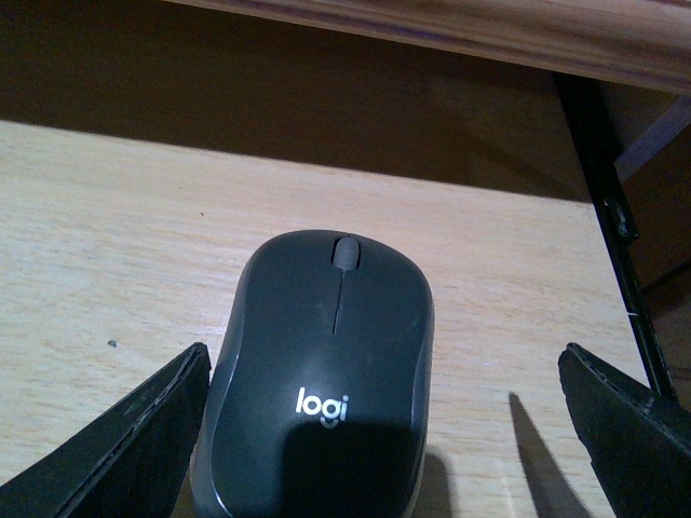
Prompt: Check the distance from my fingertips to the mouse at <324, 389>. Use inches.
Response: 0.6 in

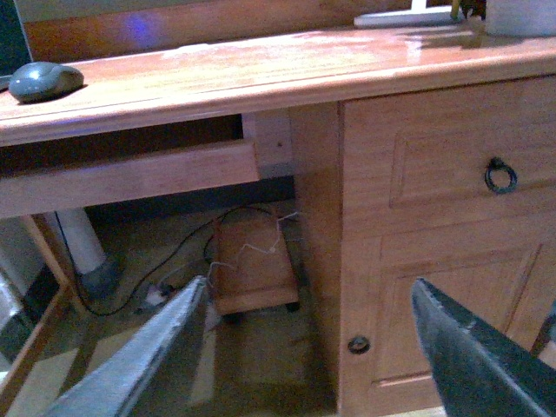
Prompt: Check the distance from my fingertips to the mouse at <46, 80>.
(A) 17.1 in
(B) 4.5 in
(C) 8.8 in
Response: A

